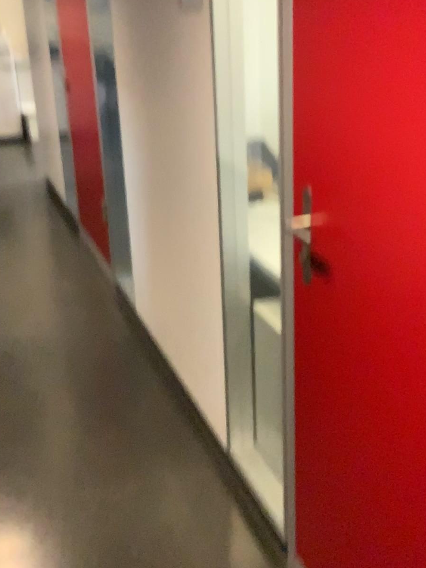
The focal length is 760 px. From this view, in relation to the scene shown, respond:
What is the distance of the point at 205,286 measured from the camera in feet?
8.17

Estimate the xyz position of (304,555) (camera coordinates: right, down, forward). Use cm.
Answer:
(24, 72, 206)

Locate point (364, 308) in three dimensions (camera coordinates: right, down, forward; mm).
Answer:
(303, 48, 1515)

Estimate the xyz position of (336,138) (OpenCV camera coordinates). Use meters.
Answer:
(0.25, -0.29, 1.50)

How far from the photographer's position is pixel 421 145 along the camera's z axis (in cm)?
122

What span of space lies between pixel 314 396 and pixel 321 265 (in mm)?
355

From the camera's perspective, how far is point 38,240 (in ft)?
15.3

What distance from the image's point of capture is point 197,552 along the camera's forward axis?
2190 millimetres

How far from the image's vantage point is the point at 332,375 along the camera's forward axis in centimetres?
173

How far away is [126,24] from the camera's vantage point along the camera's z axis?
2.70 metres

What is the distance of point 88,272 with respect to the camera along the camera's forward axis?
4.18m

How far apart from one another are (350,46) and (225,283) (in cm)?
110

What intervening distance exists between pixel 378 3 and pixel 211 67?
2.92 feet

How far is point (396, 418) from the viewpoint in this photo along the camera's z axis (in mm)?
1482

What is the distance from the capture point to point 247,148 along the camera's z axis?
2229mm

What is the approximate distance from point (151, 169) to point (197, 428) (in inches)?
37.5

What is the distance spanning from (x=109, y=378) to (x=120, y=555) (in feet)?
3.24
